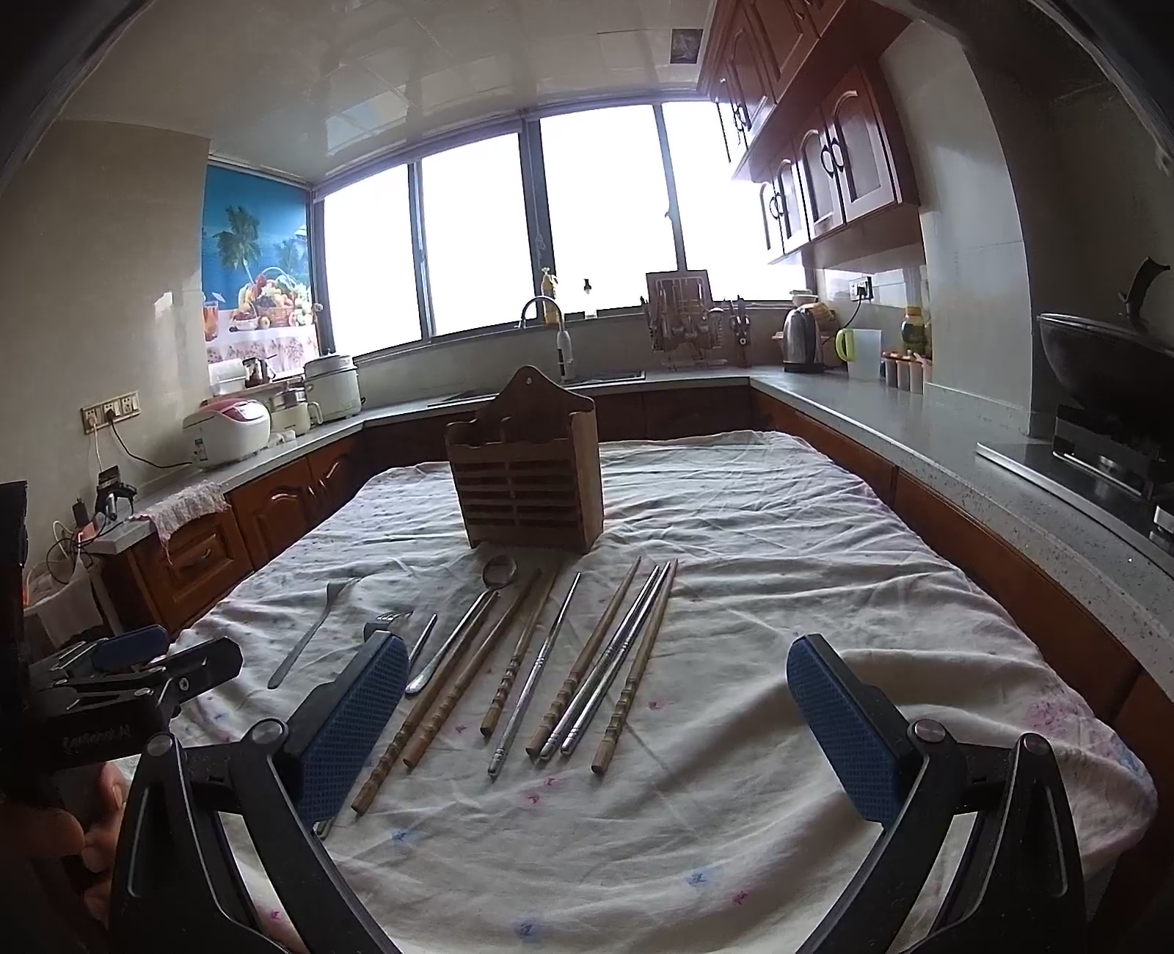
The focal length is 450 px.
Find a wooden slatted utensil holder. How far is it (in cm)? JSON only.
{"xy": [530, 485], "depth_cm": 44.4}
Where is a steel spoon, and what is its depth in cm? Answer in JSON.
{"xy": [499, 572], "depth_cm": 41.6}
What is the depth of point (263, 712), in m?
0.238
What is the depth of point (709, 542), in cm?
43.8
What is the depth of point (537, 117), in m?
1.675
